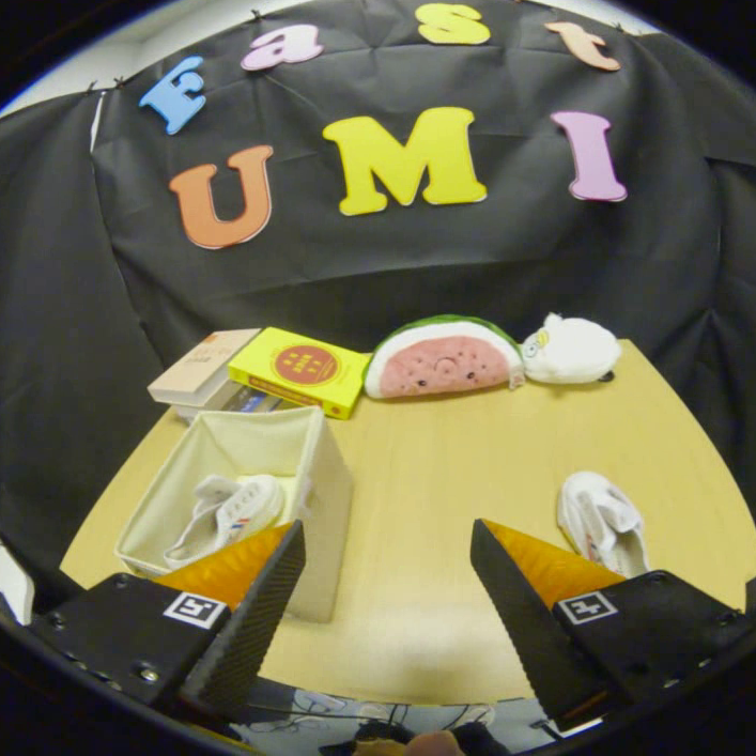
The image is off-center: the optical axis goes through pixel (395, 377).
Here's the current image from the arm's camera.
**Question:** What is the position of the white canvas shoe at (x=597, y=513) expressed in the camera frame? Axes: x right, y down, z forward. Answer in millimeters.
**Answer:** (229, 178, 313)

